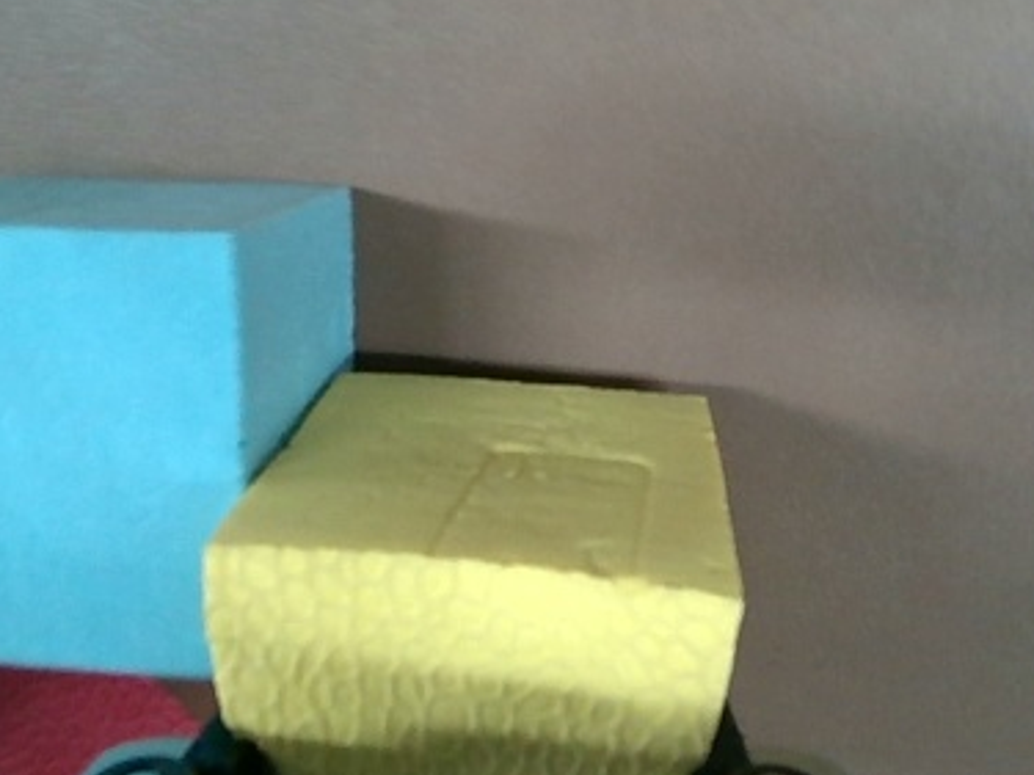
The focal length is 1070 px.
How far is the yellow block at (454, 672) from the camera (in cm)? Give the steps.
Physical span ≈ 5.7 cm
Edge pixels: (216, 672), (729, 672)
Span in pixels = 729 - 216 = 513 px
Depth = focal length * physical span / span in pixels = 1070 * 5.7 / 513 = 11.9 cm
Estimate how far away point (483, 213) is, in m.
0.180
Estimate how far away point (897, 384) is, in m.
0.182
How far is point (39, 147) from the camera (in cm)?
18.2
